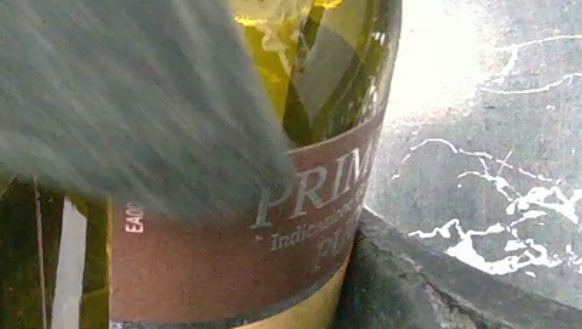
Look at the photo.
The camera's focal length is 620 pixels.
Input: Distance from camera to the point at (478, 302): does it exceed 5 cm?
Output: Yes.
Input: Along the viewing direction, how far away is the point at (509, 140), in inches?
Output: Approximately 10.5 in.
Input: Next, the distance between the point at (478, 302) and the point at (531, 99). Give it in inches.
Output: Approximately 7.8 in.
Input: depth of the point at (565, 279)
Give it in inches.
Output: Approximately 9.9 in.
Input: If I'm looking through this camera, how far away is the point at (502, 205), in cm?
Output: Approximately 26.4 cm.
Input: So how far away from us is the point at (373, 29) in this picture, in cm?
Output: Approximately 8.8 cm.
